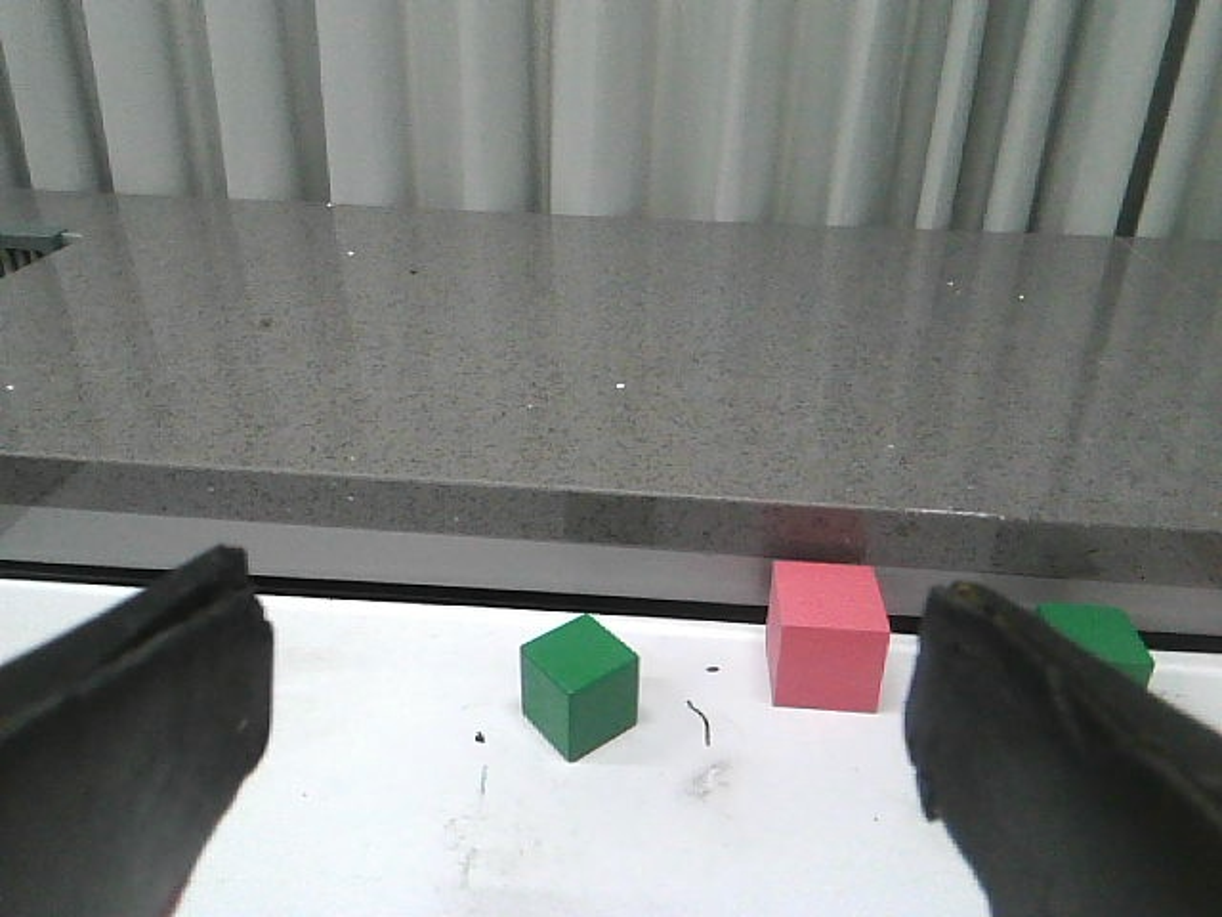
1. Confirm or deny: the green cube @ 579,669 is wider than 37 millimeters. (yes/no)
yes
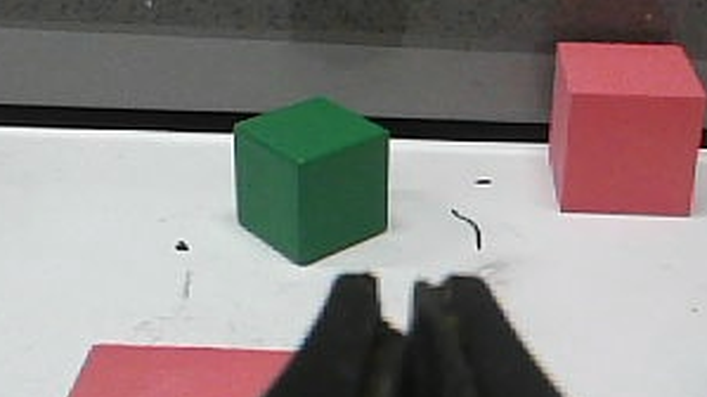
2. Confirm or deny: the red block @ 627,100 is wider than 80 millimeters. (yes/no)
no
